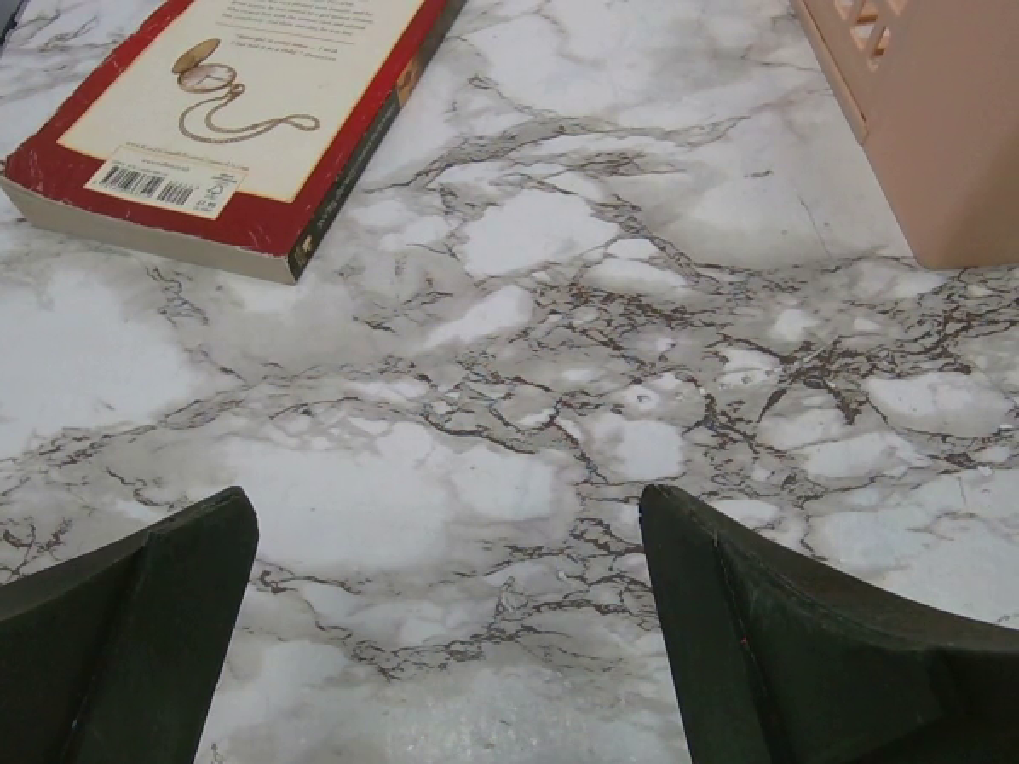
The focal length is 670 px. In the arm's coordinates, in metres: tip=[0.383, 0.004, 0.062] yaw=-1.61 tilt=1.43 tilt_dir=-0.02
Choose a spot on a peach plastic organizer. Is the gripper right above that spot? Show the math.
Peach plastic organizer: at (922, 72)
Spot straight below the gripper: (470, 573)
Error right in the picture: about 0.154 m
Error up in the picture: about 0.147 m
Picture right, in the arm's axes = (cos(yaw), sin(yaw)) = (cos(-1.61), sin(-1.61)) = (-0.039, -0.999)
Picture up, in the arm's axes = (-sin(yaw), cos(yaw)) = (0.999, -0.039)
Move = error right * picture right + error up * picture up = 0.154 * (-0.039, -0.999) + 0.147 * (0.999, -0.039) = (0.141, -0.160) m
Goal = tip + move = (0.383, 0.004) + (0.141, -0.160) = (0.524, -0.156) m
Length of the move = sqrt(0.141^2 + (-0.160)^2) = 0.213 m
Lined up (within 0.02 m)? 0.213 >= 0.02, so no
